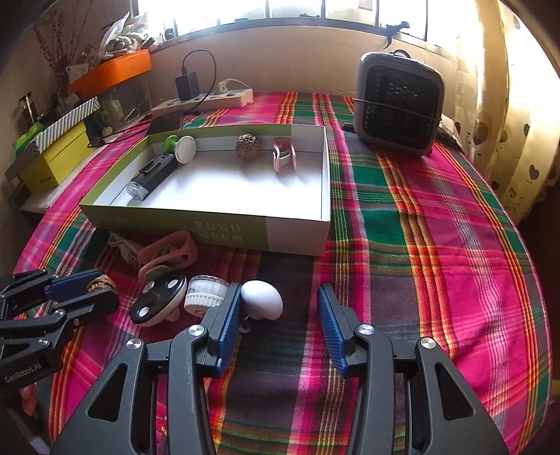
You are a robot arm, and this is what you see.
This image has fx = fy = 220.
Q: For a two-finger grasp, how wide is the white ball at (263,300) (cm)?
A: 2.0 cm
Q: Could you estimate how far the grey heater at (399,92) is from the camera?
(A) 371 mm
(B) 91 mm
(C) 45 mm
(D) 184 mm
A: D
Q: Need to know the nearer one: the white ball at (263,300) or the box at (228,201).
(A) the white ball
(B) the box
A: A
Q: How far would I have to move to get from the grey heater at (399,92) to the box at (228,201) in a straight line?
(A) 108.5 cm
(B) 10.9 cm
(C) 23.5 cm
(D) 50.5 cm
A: C
